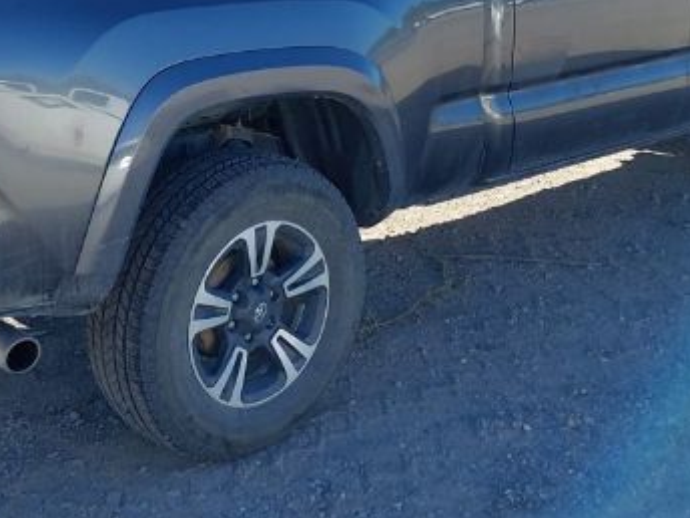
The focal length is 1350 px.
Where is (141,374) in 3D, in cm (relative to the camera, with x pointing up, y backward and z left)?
(-31, -365, 55)

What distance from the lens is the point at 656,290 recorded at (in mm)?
5236

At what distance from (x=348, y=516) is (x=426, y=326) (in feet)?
4.24

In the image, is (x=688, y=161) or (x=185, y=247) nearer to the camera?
(x=185, y=247)

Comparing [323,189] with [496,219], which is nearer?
[323,189]

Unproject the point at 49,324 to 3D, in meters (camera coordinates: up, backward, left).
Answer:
(-0.23, -4.77, 1.05)

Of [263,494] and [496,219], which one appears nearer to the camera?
[263,494]

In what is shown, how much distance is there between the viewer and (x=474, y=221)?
593 centimetres

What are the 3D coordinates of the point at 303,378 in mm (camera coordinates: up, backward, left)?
(-351, -4065, 125)

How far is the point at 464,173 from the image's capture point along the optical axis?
4512 millimetres

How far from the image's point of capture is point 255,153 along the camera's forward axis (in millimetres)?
3852

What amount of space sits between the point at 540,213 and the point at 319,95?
2.41 metres

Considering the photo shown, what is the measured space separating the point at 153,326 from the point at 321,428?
785mm

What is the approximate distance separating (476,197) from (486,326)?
56.2 inches

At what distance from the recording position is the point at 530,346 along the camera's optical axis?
4724 mm

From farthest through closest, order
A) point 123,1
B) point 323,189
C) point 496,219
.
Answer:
1. point 496,219
2. point 323,189
3. point 123,1

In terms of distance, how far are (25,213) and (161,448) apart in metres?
0.99

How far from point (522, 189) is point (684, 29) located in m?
1.36

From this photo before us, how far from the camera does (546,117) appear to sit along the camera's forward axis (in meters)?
4.69

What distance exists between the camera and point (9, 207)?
3.23 meters

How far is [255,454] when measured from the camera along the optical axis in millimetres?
4003

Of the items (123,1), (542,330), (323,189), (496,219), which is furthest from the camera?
(496,219)

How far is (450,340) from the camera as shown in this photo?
4762 millimetres
